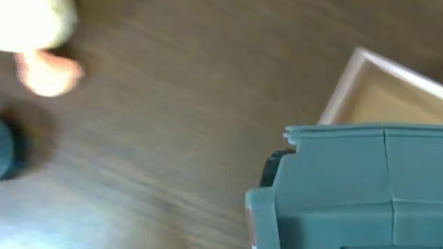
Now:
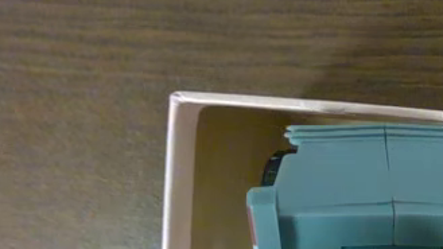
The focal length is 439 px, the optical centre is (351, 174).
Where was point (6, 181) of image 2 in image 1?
[153, 54]
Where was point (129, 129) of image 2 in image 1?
[262, 54]
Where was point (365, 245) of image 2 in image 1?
moved
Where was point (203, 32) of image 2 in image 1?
[344, 10]
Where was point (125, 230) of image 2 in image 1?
[228, 123]
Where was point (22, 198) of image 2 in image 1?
[160, 71]
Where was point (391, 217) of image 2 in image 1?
moved
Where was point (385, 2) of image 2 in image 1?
out of view
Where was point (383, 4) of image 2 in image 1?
out of view
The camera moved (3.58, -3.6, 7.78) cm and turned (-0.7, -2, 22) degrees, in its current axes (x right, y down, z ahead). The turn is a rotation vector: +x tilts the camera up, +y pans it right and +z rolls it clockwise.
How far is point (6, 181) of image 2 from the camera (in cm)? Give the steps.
Same point in image 1: (153, 54)
Lens distortion: too large to triangulate
Depth ≈ 23.7 cm
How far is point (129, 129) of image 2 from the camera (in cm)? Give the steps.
Same point in image 1: (262, 54)
Lens distortion: small
With the camera's turn undone = (262, 54) rotated by (0.7, 2, -22) degrees = (238, 88)
Disparity in x = 238 - 129 = 109 px
Pixels from centre = 238 - 351 = -113 px
Depth = (focal length × move right - pixels from centre × move ahead) / disparity = (439 × 3.58 - (-113) × 7.78) / 109 = (1571.62 - (-879.14)) / 109 = 2450.76 / 109 = 22.5 cm
